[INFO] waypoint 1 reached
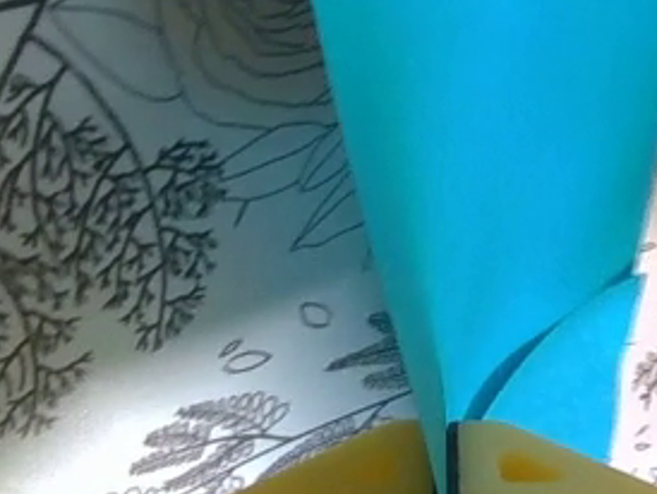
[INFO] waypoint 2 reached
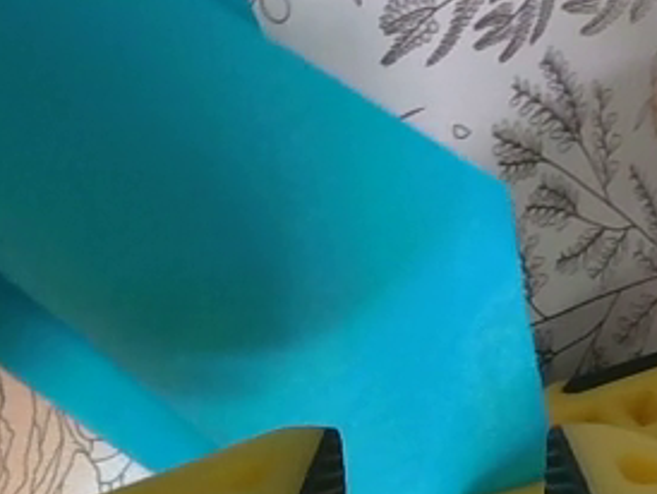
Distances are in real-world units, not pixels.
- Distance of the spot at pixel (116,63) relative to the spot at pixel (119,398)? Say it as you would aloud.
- four centimetres
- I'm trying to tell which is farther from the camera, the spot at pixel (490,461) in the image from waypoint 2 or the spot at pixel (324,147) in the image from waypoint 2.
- the spot at pixel (490,461) in the image from waypoint 2
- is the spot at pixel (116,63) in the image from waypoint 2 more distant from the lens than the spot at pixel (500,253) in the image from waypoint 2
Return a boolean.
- false
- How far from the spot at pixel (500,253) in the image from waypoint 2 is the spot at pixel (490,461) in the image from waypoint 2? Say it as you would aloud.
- three centimetres
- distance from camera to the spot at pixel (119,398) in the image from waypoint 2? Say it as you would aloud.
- twelve centimetres
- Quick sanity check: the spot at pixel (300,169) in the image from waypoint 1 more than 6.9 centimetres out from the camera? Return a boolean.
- true
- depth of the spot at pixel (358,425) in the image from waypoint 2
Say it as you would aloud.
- thirteen centimetres
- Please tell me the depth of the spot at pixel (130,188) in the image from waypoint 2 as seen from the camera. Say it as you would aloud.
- eleven centimetres
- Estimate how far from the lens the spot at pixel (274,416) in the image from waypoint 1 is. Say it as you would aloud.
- twelve centimetres
